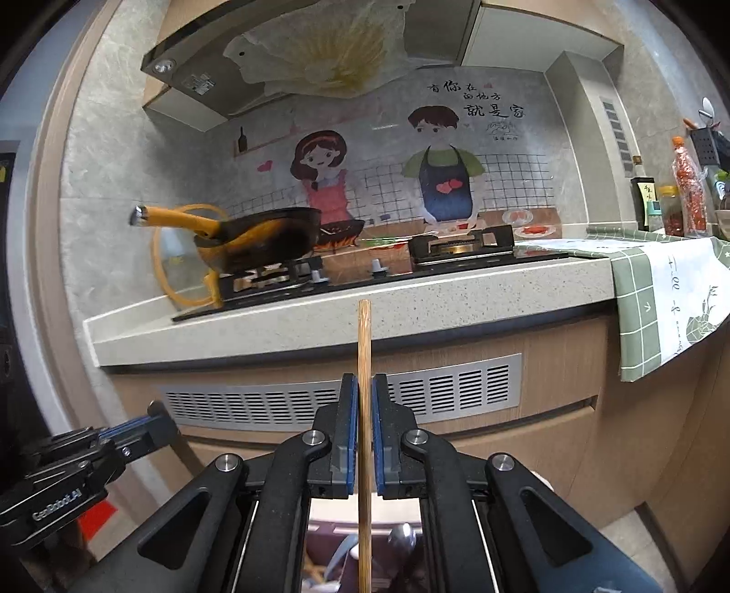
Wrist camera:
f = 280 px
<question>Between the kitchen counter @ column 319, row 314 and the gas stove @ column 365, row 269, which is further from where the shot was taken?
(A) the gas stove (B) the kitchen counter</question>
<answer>A</answer>
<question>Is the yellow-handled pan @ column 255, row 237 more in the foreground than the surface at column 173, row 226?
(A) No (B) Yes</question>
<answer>A</answer>
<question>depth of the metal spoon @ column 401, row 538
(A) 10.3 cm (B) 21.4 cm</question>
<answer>B</answer>
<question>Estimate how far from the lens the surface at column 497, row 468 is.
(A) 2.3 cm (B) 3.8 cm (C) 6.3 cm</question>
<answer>C</answer>
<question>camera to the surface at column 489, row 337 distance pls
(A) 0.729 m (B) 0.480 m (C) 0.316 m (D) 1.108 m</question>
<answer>C</answer>
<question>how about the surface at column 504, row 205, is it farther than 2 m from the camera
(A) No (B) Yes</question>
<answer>A</answer>
